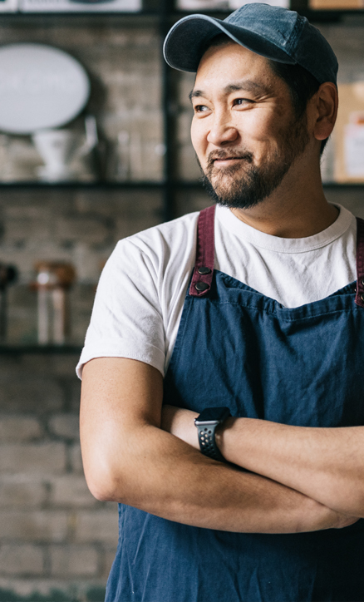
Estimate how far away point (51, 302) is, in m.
2.293
